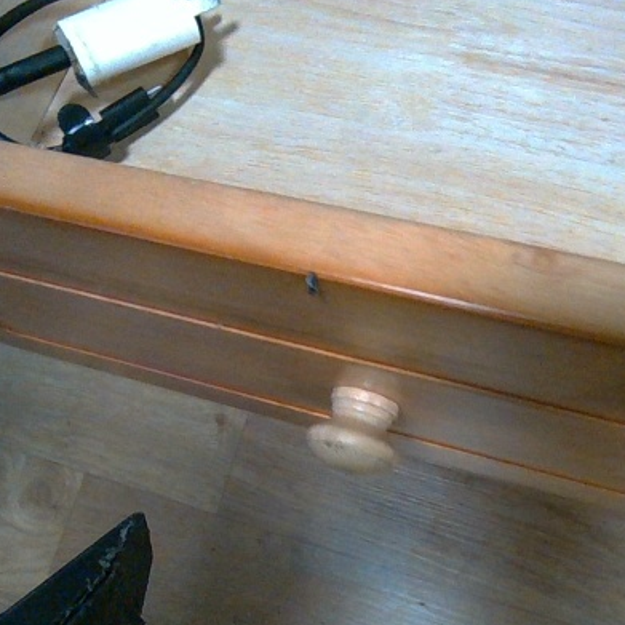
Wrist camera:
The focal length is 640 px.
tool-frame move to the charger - Left: 3.3 inches, then up: 2.5 inches, then forward: 7.3 inches.
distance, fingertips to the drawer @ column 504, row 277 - 1.7 inches.
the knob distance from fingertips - 2.3 inches.
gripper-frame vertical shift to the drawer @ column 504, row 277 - Up: 1.4 inches.
